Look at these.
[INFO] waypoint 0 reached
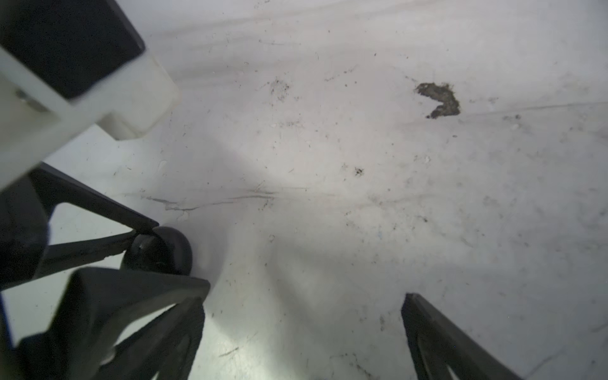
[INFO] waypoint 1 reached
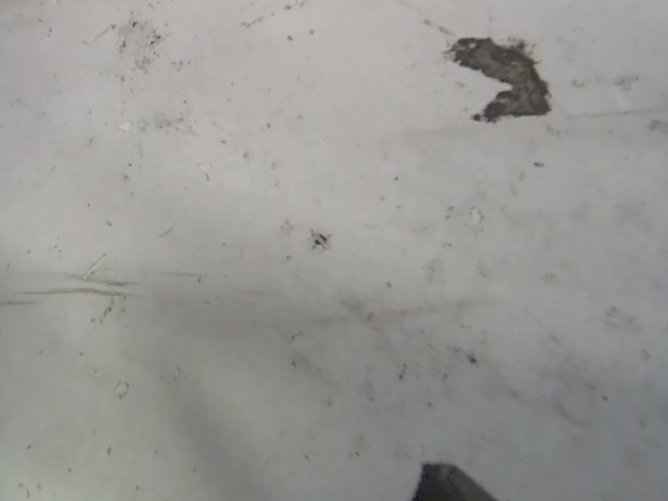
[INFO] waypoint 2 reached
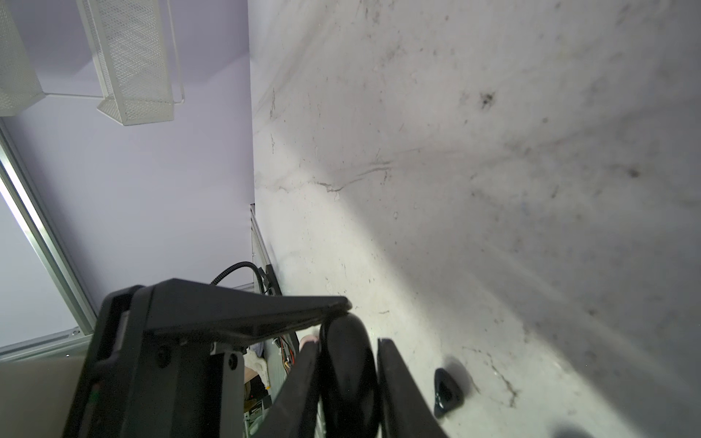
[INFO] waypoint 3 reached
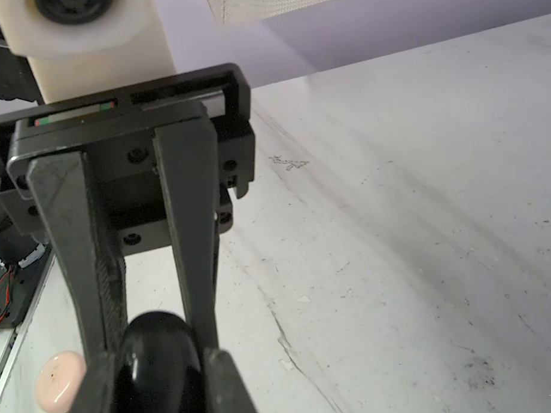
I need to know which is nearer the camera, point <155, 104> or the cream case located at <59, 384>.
point <155, 104>
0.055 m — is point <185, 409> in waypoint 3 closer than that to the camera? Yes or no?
no
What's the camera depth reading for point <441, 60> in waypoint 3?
0.587 m
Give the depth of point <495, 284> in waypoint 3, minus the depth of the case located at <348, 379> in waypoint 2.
0.298 m
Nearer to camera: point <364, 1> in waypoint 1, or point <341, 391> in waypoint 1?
point <341, 391> in waypoint 1
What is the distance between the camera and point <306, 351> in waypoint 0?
0.121 m
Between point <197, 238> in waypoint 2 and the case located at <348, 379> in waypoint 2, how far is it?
0.681 m
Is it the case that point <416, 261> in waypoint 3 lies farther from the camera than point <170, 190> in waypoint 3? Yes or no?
yes
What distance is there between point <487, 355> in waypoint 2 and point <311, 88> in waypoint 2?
0.233 m
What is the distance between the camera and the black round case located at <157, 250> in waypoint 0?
0.144 m
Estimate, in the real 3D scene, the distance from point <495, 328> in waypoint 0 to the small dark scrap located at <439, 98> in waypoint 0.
0.129 m
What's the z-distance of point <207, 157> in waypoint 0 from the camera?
0.181 m
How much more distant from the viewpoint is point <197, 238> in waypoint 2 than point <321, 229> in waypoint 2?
0.388 m
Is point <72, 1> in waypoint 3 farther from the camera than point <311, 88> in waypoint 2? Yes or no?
no
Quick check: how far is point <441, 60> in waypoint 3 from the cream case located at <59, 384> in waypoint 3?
0.569 m
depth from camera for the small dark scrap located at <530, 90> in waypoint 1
0.183 m
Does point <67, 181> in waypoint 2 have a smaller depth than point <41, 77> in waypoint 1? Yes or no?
no
